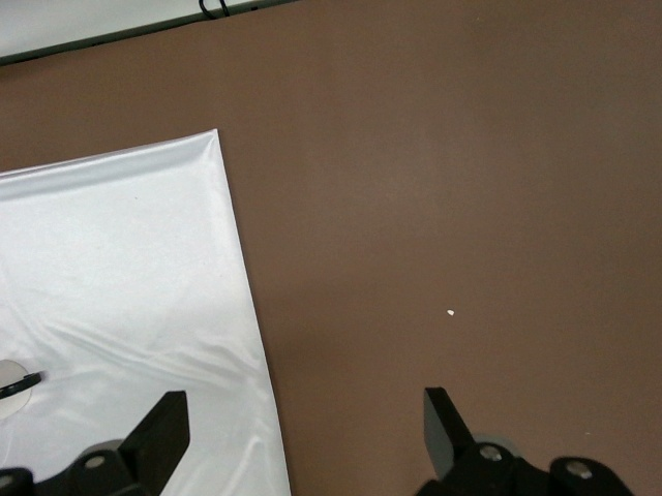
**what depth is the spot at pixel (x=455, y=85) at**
616 millimeters

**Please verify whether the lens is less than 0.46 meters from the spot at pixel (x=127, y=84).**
no

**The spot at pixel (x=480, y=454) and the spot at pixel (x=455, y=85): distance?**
616 millimeters

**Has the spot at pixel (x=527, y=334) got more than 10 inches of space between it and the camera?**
yes

